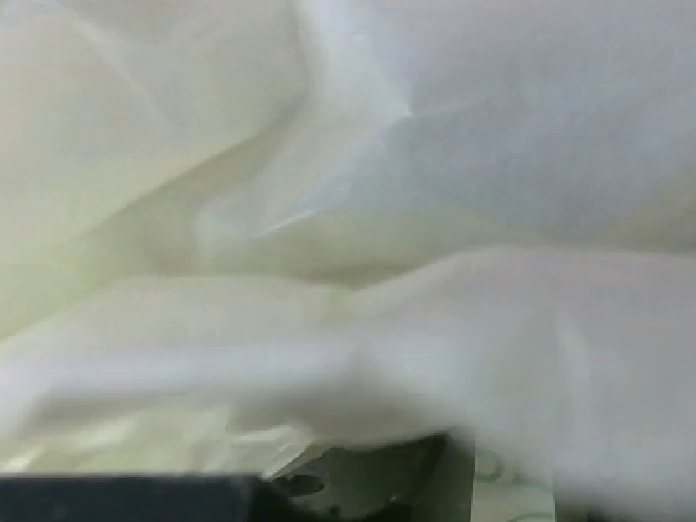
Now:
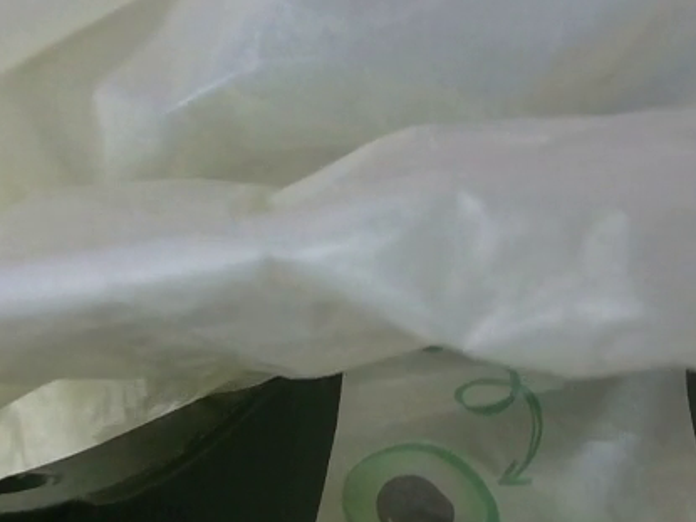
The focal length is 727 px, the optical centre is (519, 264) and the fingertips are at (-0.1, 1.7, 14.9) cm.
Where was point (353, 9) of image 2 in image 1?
[444, 150]
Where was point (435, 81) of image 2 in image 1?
[516, 216]
